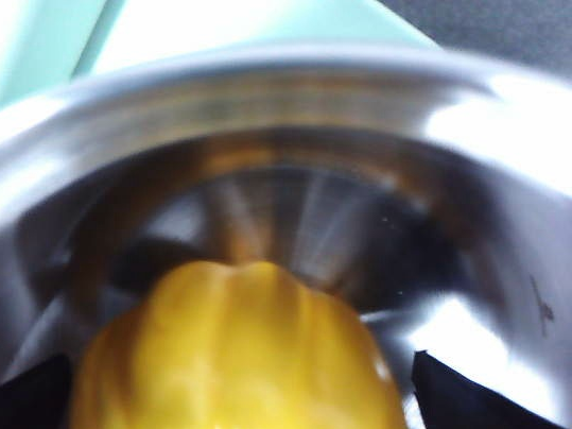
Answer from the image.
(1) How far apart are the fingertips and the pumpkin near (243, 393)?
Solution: Estimated at 29 millimetres.
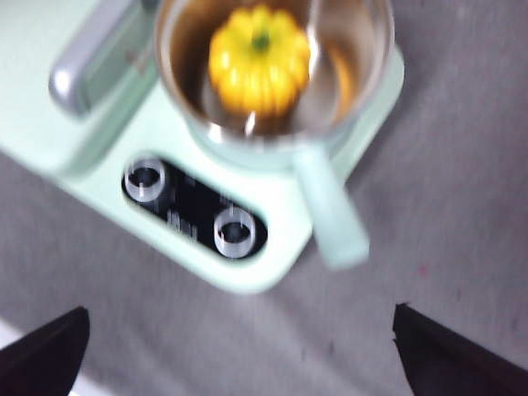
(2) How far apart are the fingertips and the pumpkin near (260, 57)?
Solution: Estimated at 235 millimetres.
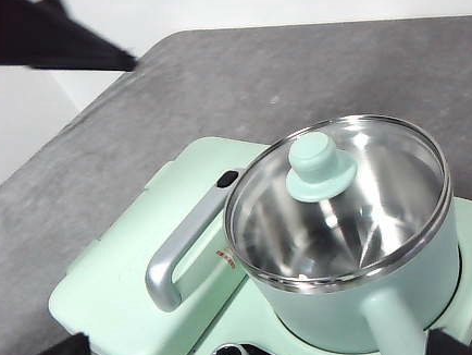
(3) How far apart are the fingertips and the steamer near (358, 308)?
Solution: Estimated at 195 millimetres.
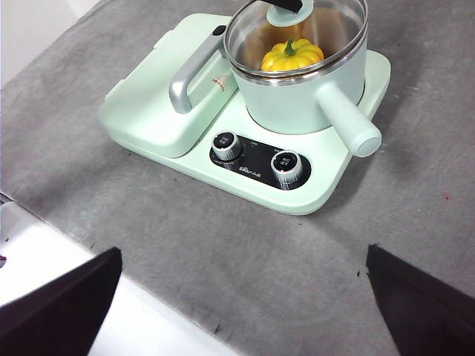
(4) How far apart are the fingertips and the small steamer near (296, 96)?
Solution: Estimated at 263 millimetres.
